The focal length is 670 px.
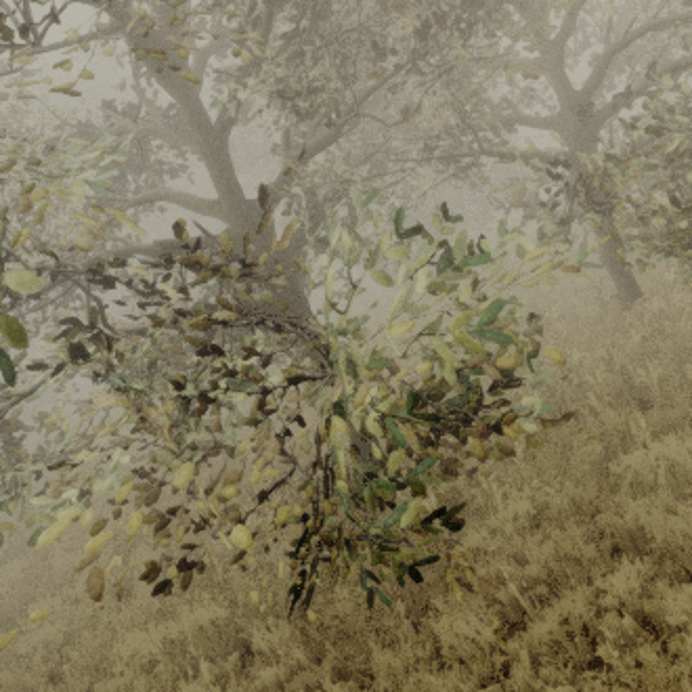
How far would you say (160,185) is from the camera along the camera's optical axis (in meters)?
10.2

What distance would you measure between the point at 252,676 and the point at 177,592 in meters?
2.96

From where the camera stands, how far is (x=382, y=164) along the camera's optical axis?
13.5 meters

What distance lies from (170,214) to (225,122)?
28307mm

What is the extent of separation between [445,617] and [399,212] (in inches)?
127

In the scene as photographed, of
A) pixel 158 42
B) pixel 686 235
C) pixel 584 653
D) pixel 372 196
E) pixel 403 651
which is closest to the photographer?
pixel 372 196

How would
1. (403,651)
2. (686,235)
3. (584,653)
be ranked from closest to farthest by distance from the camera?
(584,653) → (403,651) → (686,235)

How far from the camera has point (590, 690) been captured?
4958 mm

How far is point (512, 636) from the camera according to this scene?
6.10 metres

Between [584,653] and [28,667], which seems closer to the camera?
[584,653]

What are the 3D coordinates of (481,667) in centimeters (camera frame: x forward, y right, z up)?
(560, 108, -246)

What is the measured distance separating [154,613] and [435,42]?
27.1 feet

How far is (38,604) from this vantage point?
1087 cm

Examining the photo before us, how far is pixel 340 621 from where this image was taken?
6.51 metres

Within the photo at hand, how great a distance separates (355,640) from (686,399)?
4674mm

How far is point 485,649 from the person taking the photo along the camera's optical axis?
548 centimetres

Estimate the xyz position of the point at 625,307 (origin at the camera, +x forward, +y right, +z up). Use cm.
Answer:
(1193, 511, 76)

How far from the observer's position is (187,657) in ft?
25.6

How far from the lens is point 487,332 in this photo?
3349 millimetres

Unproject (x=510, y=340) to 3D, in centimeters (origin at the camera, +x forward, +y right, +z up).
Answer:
(331, 82, 4)

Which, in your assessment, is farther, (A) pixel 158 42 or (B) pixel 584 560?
(A) pixel 158 42

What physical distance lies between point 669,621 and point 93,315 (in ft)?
17.0

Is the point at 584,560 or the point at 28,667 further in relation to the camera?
the point at 28,667
